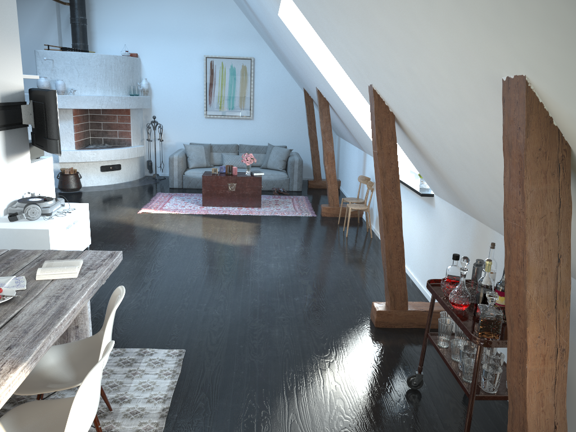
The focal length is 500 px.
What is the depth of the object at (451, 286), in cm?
277.1
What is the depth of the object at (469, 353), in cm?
262.7
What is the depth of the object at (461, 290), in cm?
261.5
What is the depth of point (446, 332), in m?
2.827
